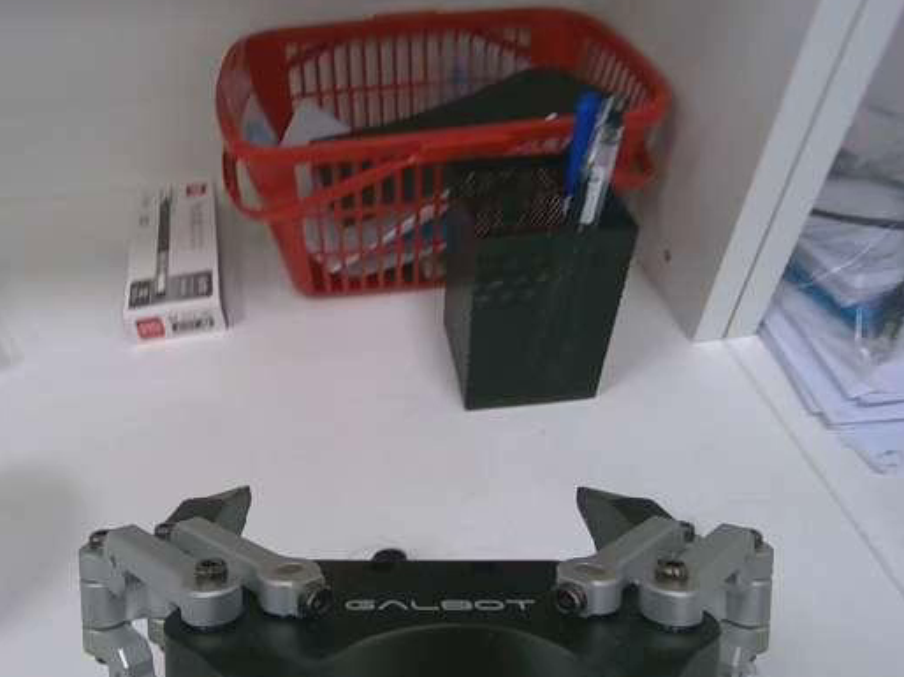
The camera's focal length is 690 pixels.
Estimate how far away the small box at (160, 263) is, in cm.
42.9
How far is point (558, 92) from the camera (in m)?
0.441
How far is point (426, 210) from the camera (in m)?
0.384
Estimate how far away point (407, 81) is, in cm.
50.0
